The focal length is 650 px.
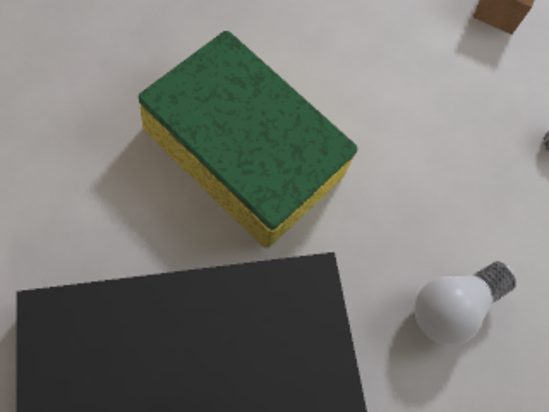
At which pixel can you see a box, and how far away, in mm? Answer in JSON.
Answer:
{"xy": [211, 390], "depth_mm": 285}

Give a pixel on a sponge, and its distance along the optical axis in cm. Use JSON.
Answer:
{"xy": [246, 136], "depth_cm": 32.3}

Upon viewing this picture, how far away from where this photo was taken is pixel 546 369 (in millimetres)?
333

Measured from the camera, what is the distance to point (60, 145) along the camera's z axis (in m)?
0.348

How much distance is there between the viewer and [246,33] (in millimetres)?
388

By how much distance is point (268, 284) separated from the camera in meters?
0.305

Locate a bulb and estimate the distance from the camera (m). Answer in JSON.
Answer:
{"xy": [460, 302], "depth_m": 0.306}

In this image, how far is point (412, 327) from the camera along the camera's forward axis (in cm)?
33.3

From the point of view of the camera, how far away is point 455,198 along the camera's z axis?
363mm

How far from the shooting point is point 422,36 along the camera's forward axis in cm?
40.2
